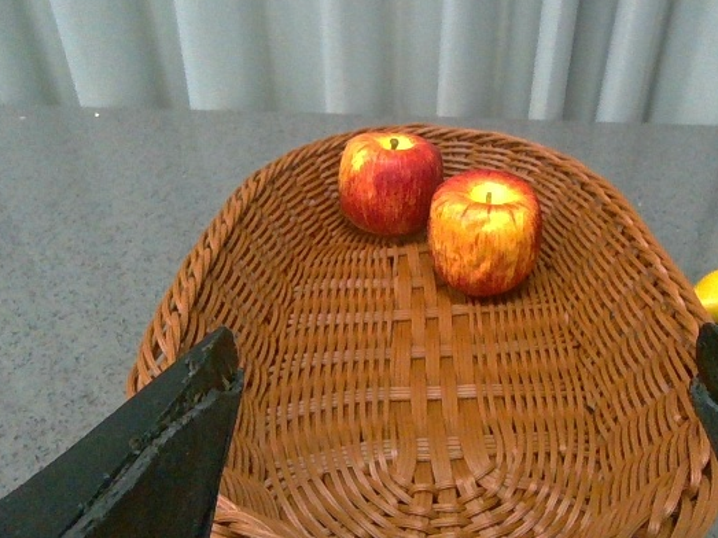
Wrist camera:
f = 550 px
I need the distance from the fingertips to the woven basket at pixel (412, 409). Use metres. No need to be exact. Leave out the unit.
0.18
